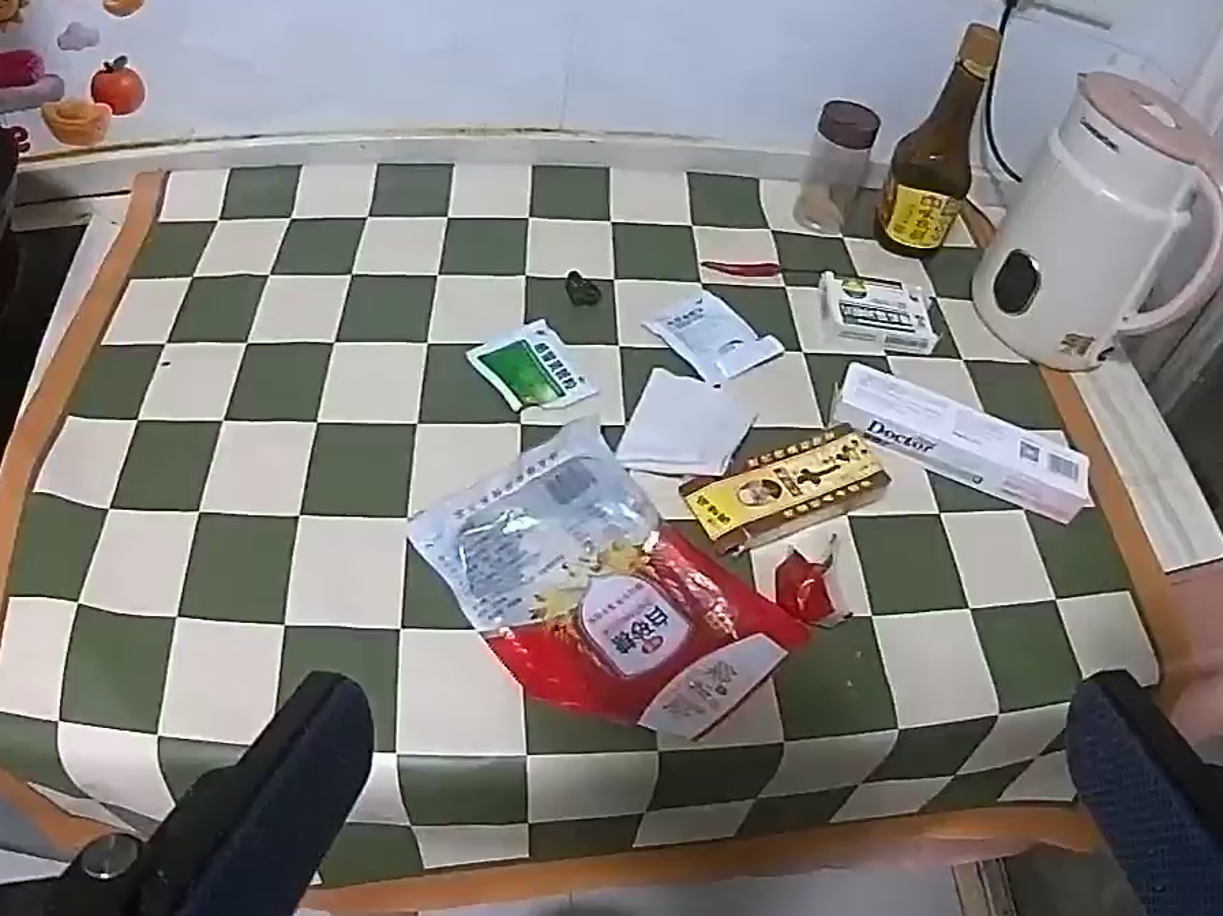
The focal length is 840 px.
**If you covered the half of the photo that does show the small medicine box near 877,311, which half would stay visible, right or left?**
Left.

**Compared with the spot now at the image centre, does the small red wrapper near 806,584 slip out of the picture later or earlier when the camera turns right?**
Later.

